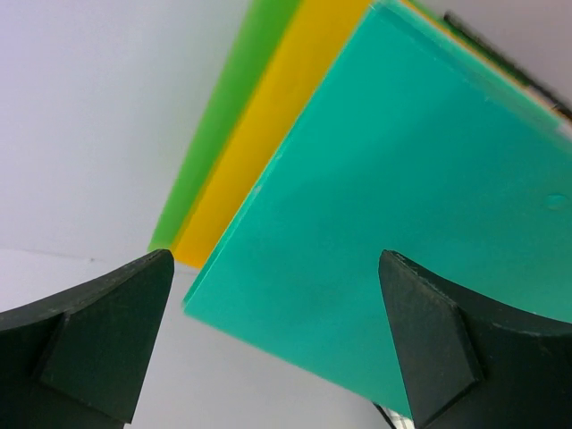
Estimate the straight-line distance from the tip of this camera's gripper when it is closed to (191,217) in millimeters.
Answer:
115

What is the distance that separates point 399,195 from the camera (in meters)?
0.159

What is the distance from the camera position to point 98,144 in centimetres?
27.9

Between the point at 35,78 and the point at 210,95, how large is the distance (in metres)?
0.114

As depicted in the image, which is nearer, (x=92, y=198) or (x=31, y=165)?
(x=31, y=165)

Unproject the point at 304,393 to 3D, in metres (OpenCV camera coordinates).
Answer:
(0.021, 0.228, 0.455)

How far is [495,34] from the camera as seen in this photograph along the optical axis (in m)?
0.250

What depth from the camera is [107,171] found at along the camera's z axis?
0.303 m

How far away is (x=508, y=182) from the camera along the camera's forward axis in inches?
5.86

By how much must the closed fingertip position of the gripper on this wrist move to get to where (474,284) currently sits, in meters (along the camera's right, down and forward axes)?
(0.104, 0.018, 0.033)

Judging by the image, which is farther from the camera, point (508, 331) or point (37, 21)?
point (37, 21)

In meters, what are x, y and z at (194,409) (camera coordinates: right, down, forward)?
(-0.103, 0.209, 0.379)

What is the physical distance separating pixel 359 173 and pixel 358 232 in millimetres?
33

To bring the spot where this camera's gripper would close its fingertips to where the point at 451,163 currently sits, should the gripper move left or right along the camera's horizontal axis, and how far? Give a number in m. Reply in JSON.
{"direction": "right", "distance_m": 0.075}

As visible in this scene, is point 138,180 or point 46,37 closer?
point 46,37

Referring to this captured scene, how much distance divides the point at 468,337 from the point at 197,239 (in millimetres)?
213

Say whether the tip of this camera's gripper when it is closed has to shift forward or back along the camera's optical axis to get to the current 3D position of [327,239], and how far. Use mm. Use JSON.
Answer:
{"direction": "forward", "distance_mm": 29}

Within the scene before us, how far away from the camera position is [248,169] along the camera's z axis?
22.1 centimetres

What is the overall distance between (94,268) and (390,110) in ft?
1.280

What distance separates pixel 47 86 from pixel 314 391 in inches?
17.35

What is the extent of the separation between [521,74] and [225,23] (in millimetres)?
236

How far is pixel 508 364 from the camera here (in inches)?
2.45

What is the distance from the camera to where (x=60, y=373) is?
7.8 cm

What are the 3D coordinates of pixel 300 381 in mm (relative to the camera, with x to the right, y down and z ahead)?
(16, 215, 461)

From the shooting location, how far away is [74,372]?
83mm

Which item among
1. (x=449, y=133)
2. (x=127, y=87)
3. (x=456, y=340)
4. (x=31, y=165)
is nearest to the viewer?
(x=456, y=340)

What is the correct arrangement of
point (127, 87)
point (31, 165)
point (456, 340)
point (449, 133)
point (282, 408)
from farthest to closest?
1. point (282, 408)
2. point (31, 165)
3. point (127, 87)
4. point (449, 133)
5. point (456, 340)
